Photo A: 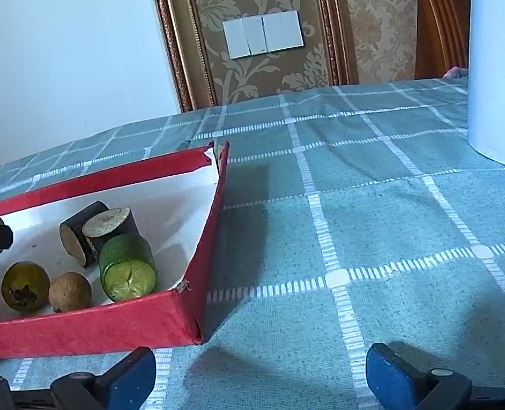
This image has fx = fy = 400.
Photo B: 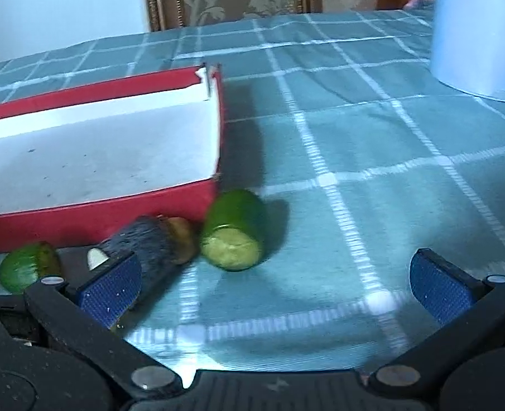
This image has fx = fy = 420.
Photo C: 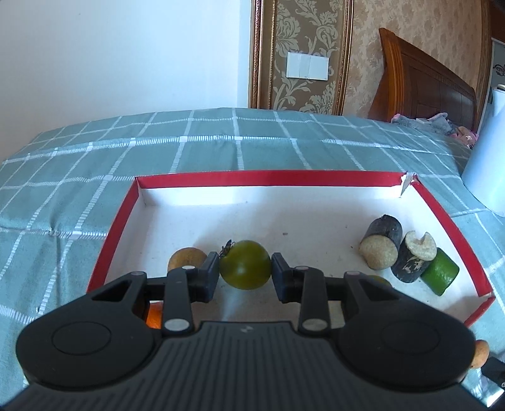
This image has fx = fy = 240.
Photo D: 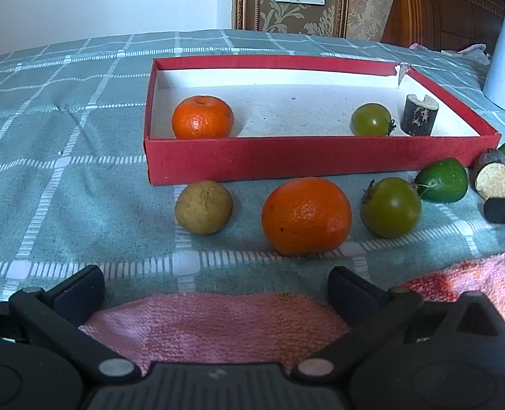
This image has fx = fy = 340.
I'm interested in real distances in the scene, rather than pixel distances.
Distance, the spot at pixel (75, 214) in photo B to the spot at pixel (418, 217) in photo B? Measured in 3D, the distance from the spot at pixel (75, 214) in photo B to the spot at pixel (418, 217) in photo B is 19.5 cm.
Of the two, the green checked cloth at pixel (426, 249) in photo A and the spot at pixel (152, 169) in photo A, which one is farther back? Of the two, the green checked cloth at pixel (426, 249) in photo A and the spot at pixel (152, 169) in photo A, the farther is the spot at pixel (152, 169) in photo A.
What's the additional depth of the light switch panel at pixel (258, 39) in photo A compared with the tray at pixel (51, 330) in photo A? The additional distance from the camera to the light switch panel at pixel (258, 39) in photo A, beyond the tray at pixel (51, 330) in photo A, is 67.0 cm.
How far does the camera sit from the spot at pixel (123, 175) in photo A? From the lens, the spot at pixel (123, 175) in photo A is about 34.0 cm away.
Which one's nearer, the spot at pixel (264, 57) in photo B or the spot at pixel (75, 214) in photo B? Looking at the spot at pixel (264, 57) in photo B and the spot at pixel (75, 214) in photo B, what sits nearer the lens is the spot at pixel (75, 214) in photo B.
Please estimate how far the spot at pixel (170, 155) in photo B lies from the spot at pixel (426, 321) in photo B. A straight line from the spot at pixel (170, 155) in photo B to the spot at pixel (426, 321) in photo B would be 21.6 cm long.
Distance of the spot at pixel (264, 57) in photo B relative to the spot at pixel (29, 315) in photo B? The direct distance between the spot at pixel (29, 315) in photo B and the spot at pixel (264, 57) in photo B works out to 45.2 cm.
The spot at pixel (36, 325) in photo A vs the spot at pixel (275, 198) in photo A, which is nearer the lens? Comparing the spot at pixel (36, 325) in photo A with the spot at pixel (275, 198) in photo A, the nearer to the camera is the spot at pixel (36, 325) in photo A.
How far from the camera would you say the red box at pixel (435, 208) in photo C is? The range from the camera to the red box at pixel (435, 208) in photo C is 19.8 cm.
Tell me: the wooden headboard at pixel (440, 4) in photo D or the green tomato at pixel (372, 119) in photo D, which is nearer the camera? The nearer to the camera, of the wooden headboard at pixel (440, 4) in photo D and the green tomato at pixel (372, 119) in photo D, is the green tomato.
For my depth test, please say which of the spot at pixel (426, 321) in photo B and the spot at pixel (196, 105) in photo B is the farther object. Ranking the spot at pixel (426, 321) in photo B and the spot at pixel (196, 105) in photo B by depth, the farther comes out as the spot at pixel (196, 105) in photo B.
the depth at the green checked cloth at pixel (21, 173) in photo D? The camera is separated from the green checked cloth at pixel (21, 173) in photo D by 20.8 cm.
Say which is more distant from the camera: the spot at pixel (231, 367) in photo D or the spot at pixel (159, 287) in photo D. As for the spot at pixel (231, 367) in photo D and the spot at pixel (159, 287) in photo D, the farther away is the spot at pixel (159, 287) in photo D.
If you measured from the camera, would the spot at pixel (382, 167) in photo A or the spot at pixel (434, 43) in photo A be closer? For the spot at pixel (382, 167) in photo A versus the spot at pixel (434, 43) in photo A, closer to the camera is the spot at pixel (382, 167) in photo A.
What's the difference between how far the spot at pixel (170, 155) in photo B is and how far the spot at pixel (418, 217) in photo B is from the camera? Along the optical axis, the spot at pixel (170, 155) in photo B lies beyond the spot at pixel (418, 217) in photo B by 7.9 cm.
